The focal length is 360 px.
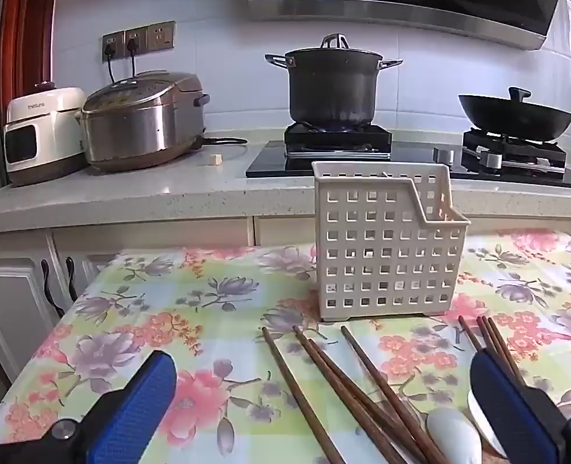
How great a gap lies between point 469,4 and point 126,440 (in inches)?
44.18

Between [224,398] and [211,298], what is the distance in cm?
16.1

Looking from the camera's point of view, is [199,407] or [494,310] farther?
[494,310]

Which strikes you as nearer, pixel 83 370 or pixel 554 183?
pixel 83 370

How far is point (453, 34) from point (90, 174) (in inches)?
43.33

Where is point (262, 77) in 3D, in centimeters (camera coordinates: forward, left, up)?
(99.2, 7.7, 46.1)

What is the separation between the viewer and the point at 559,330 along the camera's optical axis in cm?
29.4

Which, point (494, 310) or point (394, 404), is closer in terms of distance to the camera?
point (394, 404)

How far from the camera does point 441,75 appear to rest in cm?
96.0

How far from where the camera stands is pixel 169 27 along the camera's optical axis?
0.932m

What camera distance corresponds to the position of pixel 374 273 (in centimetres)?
33.0

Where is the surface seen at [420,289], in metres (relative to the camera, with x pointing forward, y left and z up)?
(0.335, -0.134, -0.057)

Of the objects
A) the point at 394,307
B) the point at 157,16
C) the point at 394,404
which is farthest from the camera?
the point at 157,16

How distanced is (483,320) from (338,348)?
0.533ft

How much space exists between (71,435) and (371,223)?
0.285 meters

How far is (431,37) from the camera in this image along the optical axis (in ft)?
3.008

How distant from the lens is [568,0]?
787 millimetres

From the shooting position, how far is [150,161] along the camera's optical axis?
71.3 cm

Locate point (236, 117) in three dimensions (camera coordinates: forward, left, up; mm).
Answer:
(1039, 154, 347)

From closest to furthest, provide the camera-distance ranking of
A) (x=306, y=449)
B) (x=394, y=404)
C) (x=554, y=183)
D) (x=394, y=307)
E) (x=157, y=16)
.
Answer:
(x=306, y=449)
(x=394, y=404)
(x=394, y=307)
(x=554, y=183)
(x=157, y=16)

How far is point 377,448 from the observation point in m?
0.204

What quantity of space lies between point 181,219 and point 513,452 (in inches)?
19.79

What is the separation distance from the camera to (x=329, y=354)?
0.305 meters
